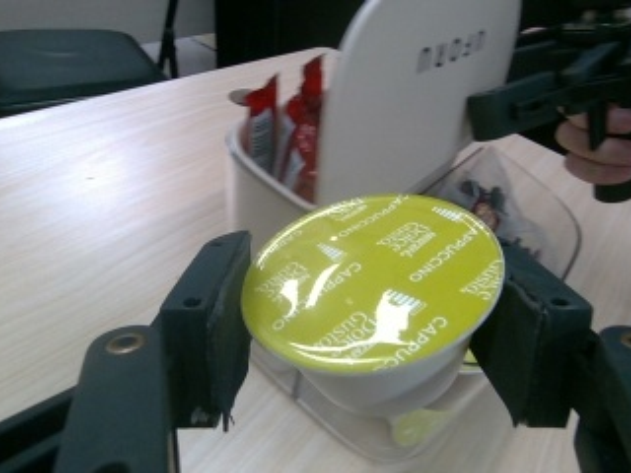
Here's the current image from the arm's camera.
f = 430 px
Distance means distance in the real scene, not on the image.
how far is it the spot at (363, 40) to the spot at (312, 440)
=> They're about 204mm apart.
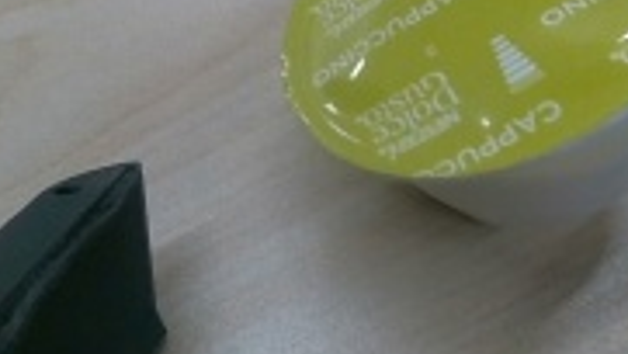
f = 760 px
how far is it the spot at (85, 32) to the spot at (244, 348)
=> They're about 64mm apart.
